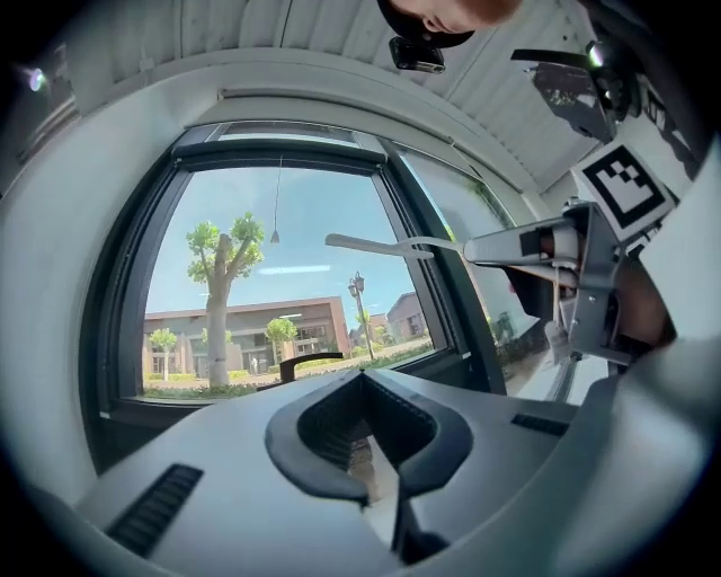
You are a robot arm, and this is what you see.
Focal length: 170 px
Prompt: Let me know how far beyond the spot at pixel (355,323) the spot at pixel (437,174) sits along the viewing direction. A rough figure will do.
Response: ~87 cm

Prompt: In this photo, does the spot at pixel (460,177) lie less than 88 cm from the point the shot was taken from? Return a boolean.
Response: False

Prompt: What distance is the spot at pixel (208,220) from the camera at? A rough figure will do.
Response: ~37 cm

